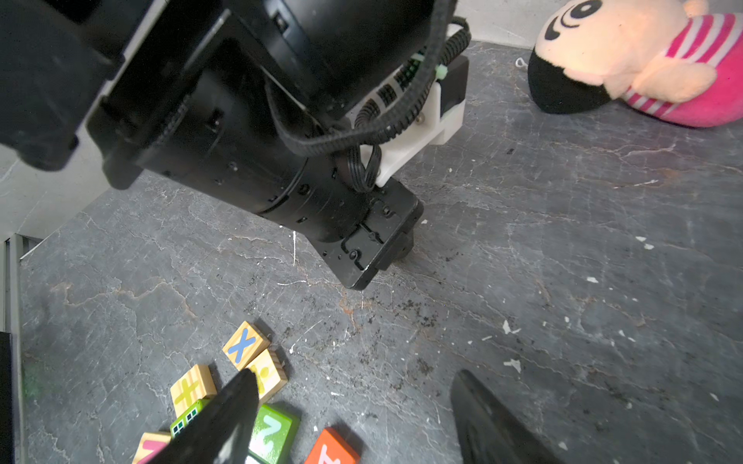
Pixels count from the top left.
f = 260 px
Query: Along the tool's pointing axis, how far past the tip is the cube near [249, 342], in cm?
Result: 10.3 centimetres
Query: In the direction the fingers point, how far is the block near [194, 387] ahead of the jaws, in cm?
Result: 8.1 centimetres
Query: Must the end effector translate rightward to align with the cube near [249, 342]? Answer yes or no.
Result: no
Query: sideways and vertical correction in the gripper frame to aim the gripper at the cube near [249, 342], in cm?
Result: 9.9 centimetres to the left; 9.8 centimetres down
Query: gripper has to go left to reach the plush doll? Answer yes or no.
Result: no
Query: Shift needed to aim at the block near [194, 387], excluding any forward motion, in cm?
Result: 14.2 centimetres to the left; 12.5 centimetres down
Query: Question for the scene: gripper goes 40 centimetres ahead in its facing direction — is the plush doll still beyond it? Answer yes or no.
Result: no
